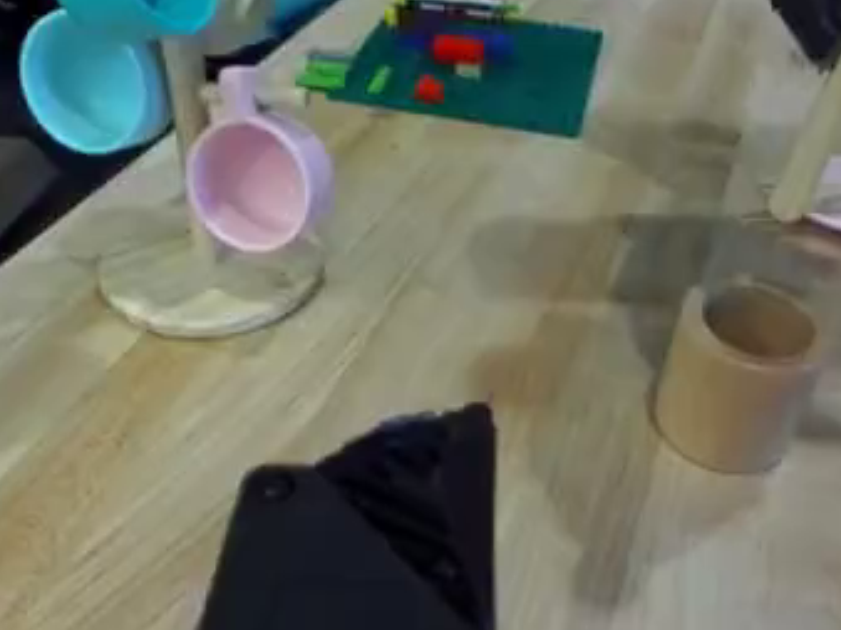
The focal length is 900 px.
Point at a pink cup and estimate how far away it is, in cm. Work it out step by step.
Location: (259, 174)
Opposite edges: (210, 127), (303, 227)
Size in pixels = √((303 − 210)² + (227 − 127)²) = 137 px
True size ≈ 5.3 cm
Distance from the camera = focal length × true size ÷ size in pixels = 900 × 5.3 ÷ 137 = 34.8 cm
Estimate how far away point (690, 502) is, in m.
0.35
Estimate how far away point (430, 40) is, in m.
0.61
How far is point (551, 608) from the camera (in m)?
0.31
